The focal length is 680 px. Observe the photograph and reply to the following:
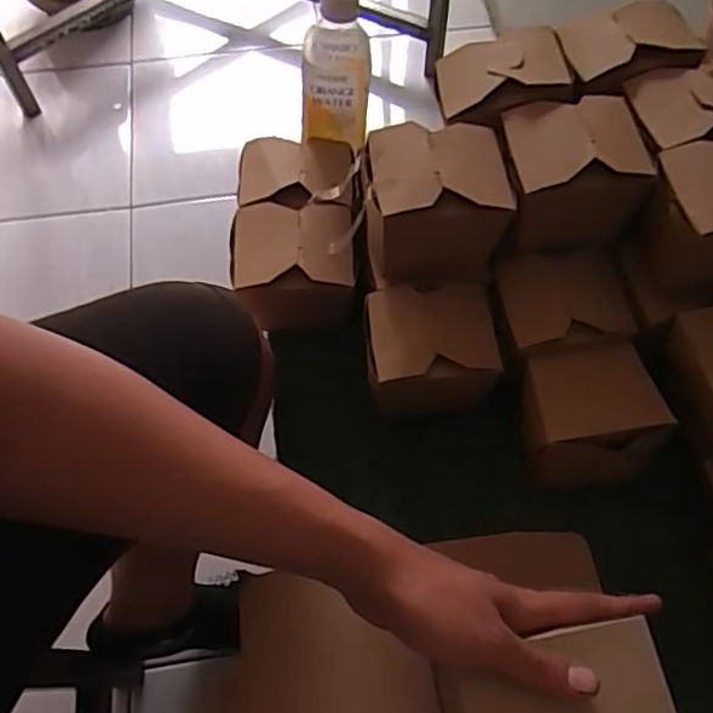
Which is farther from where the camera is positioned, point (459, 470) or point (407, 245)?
point (459, 470)

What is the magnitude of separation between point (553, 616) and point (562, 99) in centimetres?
37.3

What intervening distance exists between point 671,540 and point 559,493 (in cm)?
9.2

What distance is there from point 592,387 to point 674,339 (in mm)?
71

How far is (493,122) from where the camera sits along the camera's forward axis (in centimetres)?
52.7

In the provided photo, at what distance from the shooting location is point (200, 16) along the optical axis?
5.510ft

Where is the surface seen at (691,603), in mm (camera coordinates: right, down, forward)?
(261, 192, 505)

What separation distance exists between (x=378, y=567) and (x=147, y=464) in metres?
0.138

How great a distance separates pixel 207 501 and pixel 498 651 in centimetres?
18.1

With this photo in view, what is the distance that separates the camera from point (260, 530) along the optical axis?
37.2 centimetres

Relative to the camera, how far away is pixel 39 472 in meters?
0.356

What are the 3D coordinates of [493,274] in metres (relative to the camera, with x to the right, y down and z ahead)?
(0.111, -0.066, 0.552)

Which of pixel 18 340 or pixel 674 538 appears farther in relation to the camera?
pixel 674 538

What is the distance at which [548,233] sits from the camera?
530 millimetres

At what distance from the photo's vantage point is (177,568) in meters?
0.763

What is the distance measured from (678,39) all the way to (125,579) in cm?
75.1

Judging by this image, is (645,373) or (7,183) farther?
(7,183)

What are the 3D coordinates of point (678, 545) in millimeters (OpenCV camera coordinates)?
(254, 149, 517)

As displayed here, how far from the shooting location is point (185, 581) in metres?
0.762

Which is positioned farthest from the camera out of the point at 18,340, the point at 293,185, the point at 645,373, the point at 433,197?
the point at 293,185

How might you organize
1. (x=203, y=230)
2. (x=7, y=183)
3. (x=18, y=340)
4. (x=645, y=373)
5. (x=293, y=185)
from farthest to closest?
(x=7, y=183) > (x=203, y=230) > (x=293, y=185) > (x=645, y=373) > (x=18, y=340)

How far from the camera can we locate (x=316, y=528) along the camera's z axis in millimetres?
370

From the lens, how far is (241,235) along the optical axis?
0.579 meters
